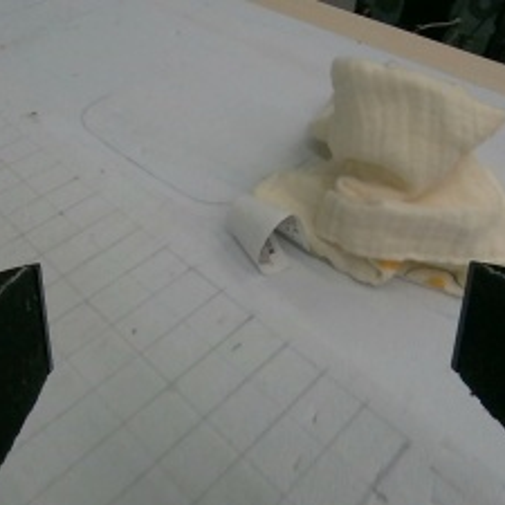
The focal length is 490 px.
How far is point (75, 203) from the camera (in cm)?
26.6
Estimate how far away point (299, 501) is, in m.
0.163
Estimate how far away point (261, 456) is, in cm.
17.4
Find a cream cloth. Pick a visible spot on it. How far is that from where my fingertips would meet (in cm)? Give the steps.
Where the fingertips would meet: pixel (237, 297), depth ≈ 11.2 cm
Cream cloth: pixel (407, 212), depth ≈ 20.0 cm
Ahead = object depth − fingertip depth = 20.0 − 11.2 = 8.8 cm
Right of the fingertips ≈ 7.7 cm
Down from the fingertips ≈ -3.0 cm
Total distance = √(ahead² + right² + down²) = √(8.8² + 7.7² + (-3.0)²) = 12.1 cm
